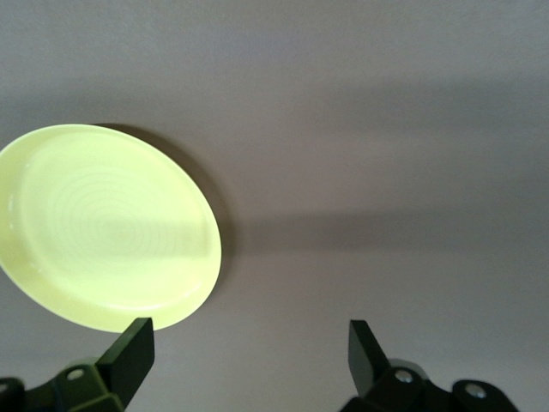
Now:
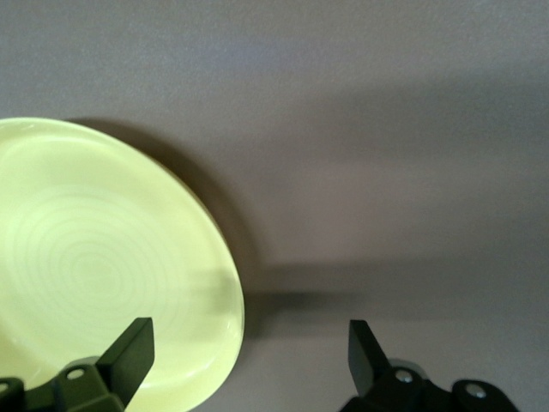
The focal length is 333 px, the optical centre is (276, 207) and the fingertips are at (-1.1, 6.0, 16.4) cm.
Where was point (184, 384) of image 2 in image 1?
[178, 303]
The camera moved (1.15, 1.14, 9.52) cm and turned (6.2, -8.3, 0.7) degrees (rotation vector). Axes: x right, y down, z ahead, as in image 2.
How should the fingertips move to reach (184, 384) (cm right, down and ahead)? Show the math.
In image 1: (178, 303)
Lens distortion: small
Corrected for the turn = (178, 303) rotated by (-6.2, 8.3, -0.7) degrees = (227, 341)
Shift in x = 227 - 184 = 43 px
Pixels from centre = 227 - 276 = -49 px
Depth = (focal length * move right - pixels from centre * move ahead) / shift = (333 * 1.15 - (-49) * 9.52) / 43 = (382.95 - (-466.48)) / 43 = 849.43 / 43 = 19.8 cm
Right of the camera = (x - centre x) * depth / focal length = (184 - 276) * 19.8 / 333 = -5.5 cm
Down from the camera = (y - centre y) * depth / focal length = (384 - 207) * 19.8 / 333 = 10.5 cm
From the fingertips = (right, down, depth) - fingertips = (-5.5, 10.5, 19.8) - (-1.1, 6.0, 16.4) = (-4.4, 4.5, 3.4) cm
Is that point where the fingertips would close? no
